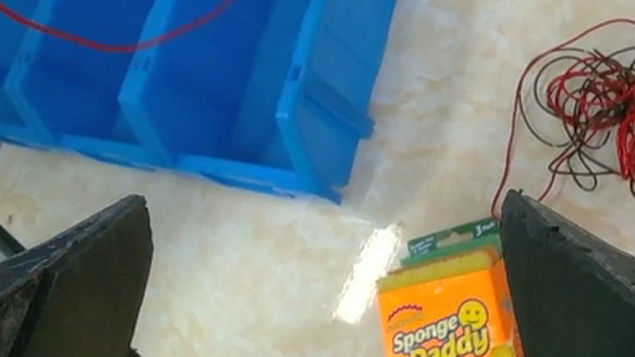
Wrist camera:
1. does the gripper need to shift left to line up with the blue bin near <254, 100>
Return a boolean.
True
2. gripper pushed 500mm where it points... still short of the blue bin near <254, 100>? Return a boolean.
False
